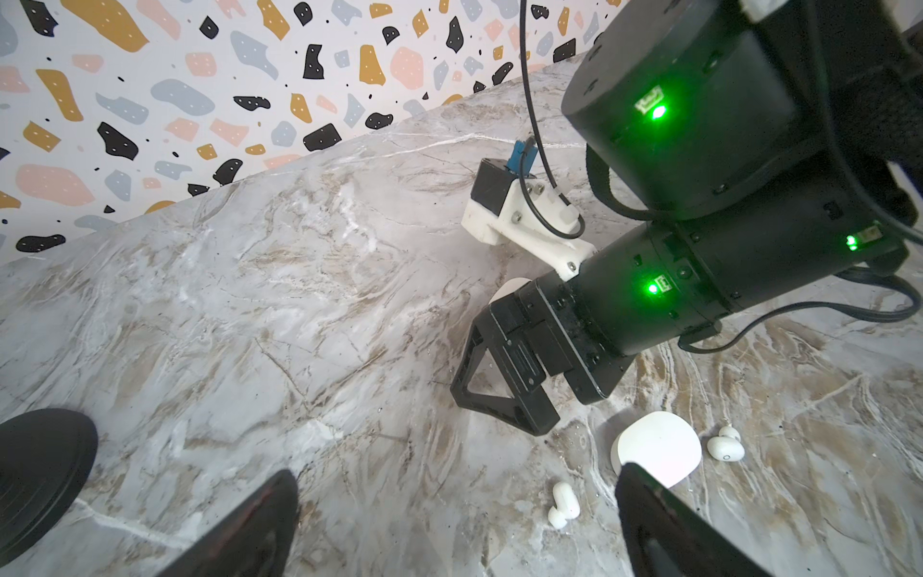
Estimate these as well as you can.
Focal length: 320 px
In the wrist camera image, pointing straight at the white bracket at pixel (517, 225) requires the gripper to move up.
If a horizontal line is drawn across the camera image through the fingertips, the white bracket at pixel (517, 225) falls above it.
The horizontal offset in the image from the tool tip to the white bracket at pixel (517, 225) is 4 cm right.
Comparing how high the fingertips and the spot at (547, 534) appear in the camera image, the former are higher.
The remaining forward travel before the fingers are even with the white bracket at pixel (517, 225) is 14 cm.
